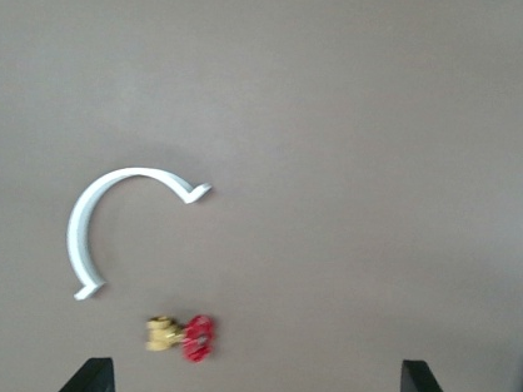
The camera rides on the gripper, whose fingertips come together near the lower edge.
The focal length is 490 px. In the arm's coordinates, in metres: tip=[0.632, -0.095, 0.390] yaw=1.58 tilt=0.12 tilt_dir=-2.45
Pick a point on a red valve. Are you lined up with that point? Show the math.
Red valve: pixel (190, 335)
Going straight down, the gripper lands at: (307, 259)
Offset right in the picture ~ -0.128 m
Offset up in the picture ~ -0.077 m
Picture right, in the arm's axes = (cos(yaw), sin(yaw)) = (cos(1.58), sin(1.58)) = (-0.009, 1.000)
Picture up, in the arm's axes = (-sin(yaw), cos(yaw)) = (-1.000, -0.009)
Move = offset right * picture right + offset up * picture up = -0.128 * (-0.009, 1.000) + (-0.077) * (-1.000, -0.009) = (0.078, -0.127) m
Goal = tip + move = (0.632, -0.095) + (0.078, -0.127) = (0.710, -0.222) m
Length of the move = sqrt(0.078**2 + (-0.127)**2) = 0.149 m
Lined up (within 0.02 m)? 0.149 >= 0.02, so no
